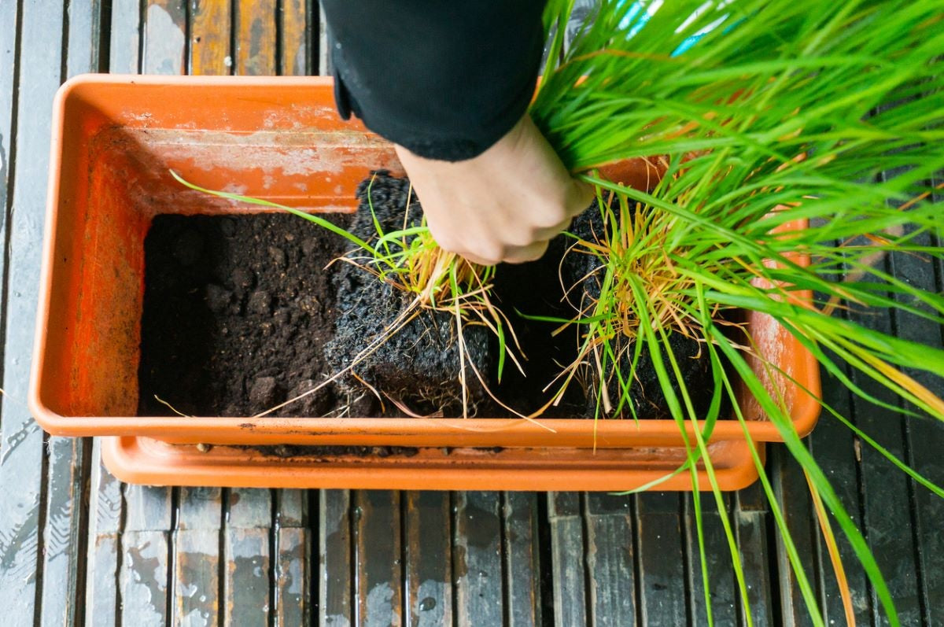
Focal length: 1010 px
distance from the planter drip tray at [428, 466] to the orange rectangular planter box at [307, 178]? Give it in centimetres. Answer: Approximately 20.5 centimetres.
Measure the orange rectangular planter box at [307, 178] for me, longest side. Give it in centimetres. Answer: Looks like 45.6 centimetres.
